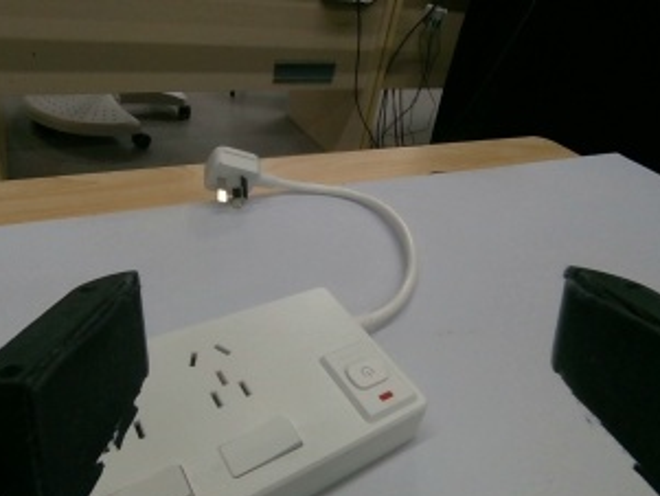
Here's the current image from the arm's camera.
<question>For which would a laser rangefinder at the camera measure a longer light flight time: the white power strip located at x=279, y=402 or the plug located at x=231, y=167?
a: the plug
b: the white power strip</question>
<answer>a: the plug</answer>
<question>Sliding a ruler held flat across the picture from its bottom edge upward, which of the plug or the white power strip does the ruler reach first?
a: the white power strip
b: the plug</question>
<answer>a: the white power strip</answer>
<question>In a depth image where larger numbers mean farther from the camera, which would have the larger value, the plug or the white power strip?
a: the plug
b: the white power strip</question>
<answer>a: the plug</answer>
